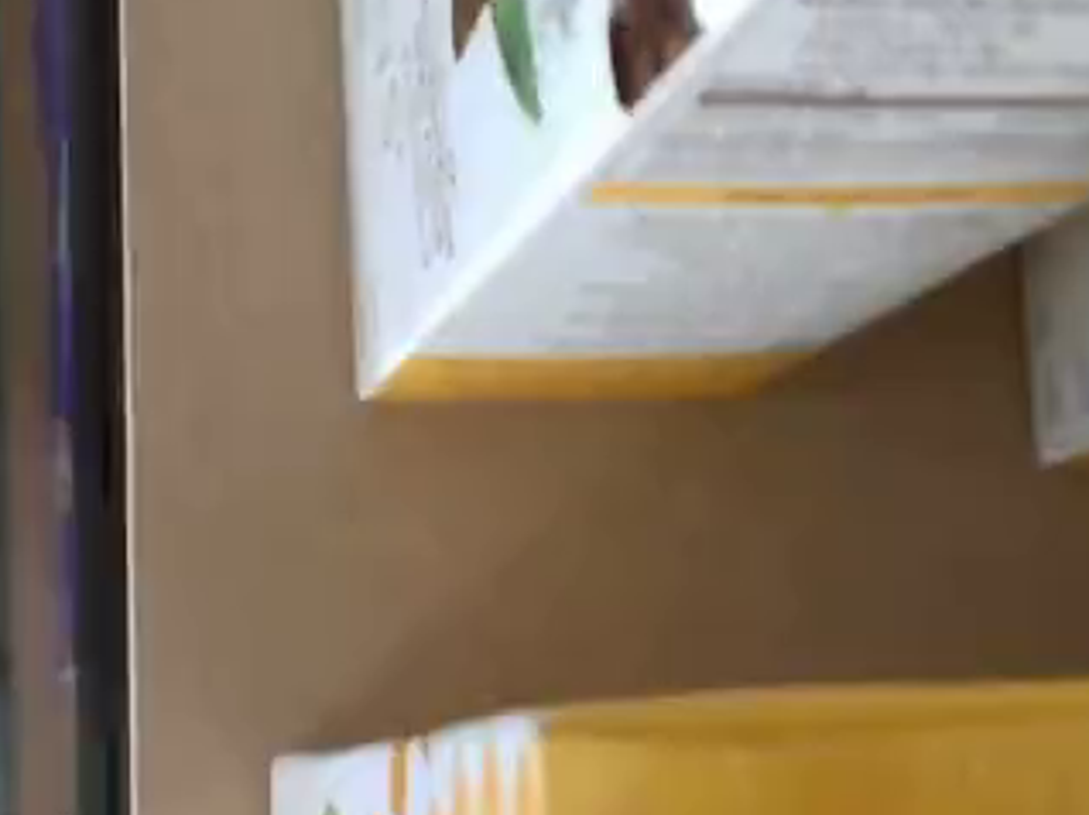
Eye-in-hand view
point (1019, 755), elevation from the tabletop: 13.4 centimeters
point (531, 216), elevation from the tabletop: 8.5 centimeters
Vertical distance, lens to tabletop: 25.6 centimeters
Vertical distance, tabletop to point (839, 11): 13.4 centimeters
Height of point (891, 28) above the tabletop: 13.2 centimeters
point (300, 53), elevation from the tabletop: 0.0 centimeters
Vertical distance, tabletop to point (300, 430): 0.0 centimeters
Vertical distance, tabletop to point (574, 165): 9.9 centimeters
